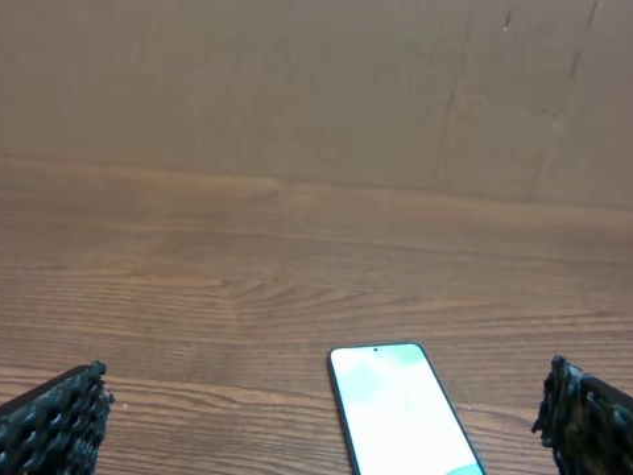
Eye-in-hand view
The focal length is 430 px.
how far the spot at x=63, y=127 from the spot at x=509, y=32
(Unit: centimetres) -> Approx. 60.3cm.
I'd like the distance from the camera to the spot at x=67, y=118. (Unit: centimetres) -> Approx. 58.6cm.
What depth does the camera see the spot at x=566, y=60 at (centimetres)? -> Approx. 53.9cm.
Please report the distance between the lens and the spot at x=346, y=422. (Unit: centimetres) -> Approx. 27.3cm.
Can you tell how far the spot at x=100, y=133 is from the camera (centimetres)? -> Approx. 59.7cm.
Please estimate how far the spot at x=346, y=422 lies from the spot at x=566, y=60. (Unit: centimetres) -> Approx. 52.4cm.
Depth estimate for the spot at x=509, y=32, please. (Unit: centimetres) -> Approx. 52.5cm.
